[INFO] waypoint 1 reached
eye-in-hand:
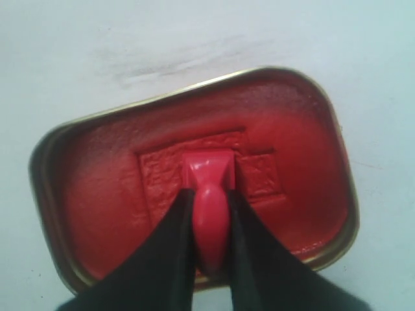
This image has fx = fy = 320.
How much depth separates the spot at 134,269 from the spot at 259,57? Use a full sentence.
From the viewpoint, the spot at 259,57 is farther than the spot at 134,269 by approximately 12 centimetres.

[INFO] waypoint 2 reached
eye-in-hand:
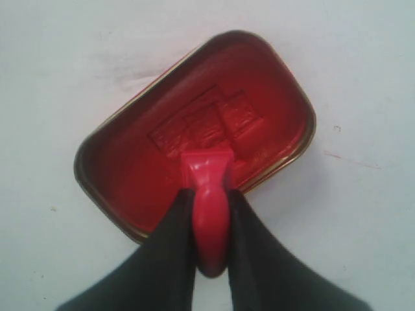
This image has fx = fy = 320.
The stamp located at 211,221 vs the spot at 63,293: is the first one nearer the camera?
yep

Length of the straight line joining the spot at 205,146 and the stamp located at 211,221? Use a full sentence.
A straight line from the spot at 205,146 to the stamp located at 211,221 would be 10 centimetres long.

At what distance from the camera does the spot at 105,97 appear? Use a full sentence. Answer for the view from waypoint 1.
The spot at 105,97 is at a depth of 19 centimetres.

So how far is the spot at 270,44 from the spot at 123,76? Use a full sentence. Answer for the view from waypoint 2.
The actual distance between the spot at 270,44 and the spot at 123,76 is close to 9 centimetres.

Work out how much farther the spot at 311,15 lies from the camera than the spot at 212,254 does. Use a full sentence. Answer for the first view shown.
Behind the spot at 212,254, at a greater camera distance, sits the spot at 311,15, by 9 centimetres.

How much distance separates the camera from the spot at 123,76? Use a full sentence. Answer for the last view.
Looking through the camera, the spot at 123,76 is about 19 centimetres away.

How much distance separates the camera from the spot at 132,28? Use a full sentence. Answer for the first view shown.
The estimated depth of the spot at 132,28 from the camera is 18 centimetres.

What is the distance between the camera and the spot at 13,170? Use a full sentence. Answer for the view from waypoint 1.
The spot at 13,170 lies at roughly 20 centimetres from the camera.

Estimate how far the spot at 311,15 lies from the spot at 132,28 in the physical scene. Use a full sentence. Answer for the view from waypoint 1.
The direct distance between the spot at 132,28 and the spot at 311,15 works out to 10 centimetres.

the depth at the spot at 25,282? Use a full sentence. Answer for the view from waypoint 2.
Seen from the camera, the spot at 25,282 lies at a depth of 22 centimetres.

